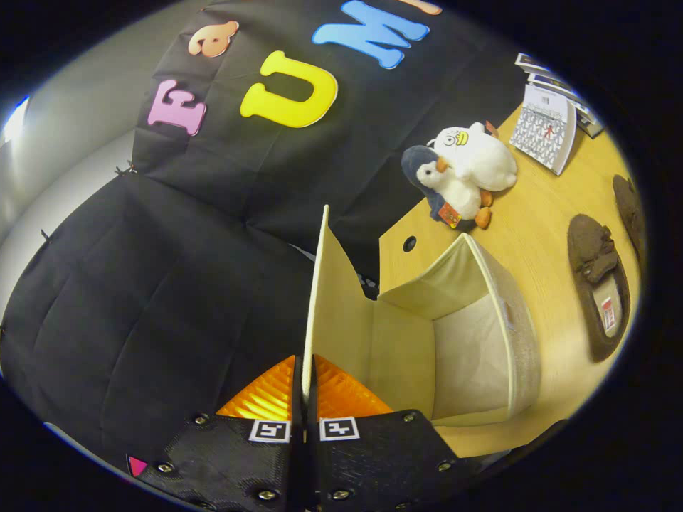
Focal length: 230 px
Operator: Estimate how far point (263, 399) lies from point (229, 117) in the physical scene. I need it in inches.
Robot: 37.2 in
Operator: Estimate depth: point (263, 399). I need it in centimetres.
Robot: 8.3 cm
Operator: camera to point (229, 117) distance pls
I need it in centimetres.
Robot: 64.5 cm
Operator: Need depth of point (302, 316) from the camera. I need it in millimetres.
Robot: 888 mm
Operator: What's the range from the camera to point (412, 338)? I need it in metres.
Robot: 0.340 m
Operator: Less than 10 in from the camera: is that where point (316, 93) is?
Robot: no
